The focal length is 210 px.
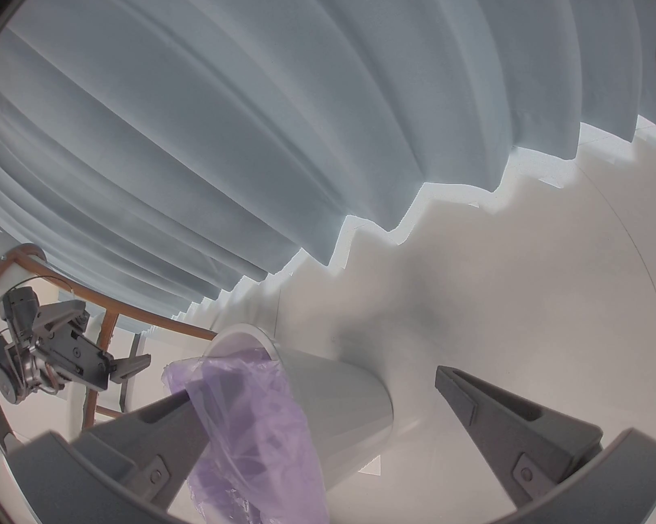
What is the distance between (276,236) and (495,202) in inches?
19.49

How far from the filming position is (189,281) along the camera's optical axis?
691 millimetres

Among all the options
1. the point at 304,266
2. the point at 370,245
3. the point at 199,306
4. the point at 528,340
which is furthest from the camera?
the point at 199,306

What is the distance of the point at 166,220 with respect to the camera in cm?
40.7

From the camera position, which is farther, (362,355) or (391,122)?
(362,355)

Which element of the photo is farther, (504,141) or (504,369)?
(504,141)

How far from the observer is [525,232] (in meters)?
0.255

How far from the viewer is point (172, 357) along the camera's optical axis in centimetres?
99.6

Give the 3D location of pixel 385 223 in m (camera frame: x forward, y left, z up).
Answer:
(0.405, -0.113, 0.076)

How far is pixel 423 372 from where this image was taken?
0.280 meters

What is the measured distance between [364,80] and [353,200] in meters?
0.217

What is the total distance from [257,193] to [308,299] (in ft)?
0.915

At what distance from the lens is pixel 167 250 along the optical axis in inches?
21.35

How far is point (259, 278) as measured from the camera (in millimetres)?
609

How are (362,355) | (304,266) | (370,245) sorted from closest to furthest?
(362,355) < (370,245) < (304,266)

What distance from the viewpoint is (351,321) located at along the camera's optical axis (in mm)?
409

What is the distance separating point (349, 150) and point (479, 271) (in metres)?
0.275

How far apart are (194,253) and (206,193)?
26.5 centimetres

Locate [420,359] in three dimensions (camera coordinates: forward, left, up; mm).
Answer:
(293, -145, -154)

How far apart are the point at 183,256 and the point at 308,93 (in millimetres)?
584

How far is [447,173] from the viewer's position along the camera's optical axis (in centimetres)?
34.1

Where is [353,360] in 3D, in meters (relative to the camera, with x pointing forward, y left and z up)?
(0.365, -0.047, -0.184)

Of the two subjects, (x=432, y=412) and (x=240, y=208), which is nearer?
(x=432, y=412)
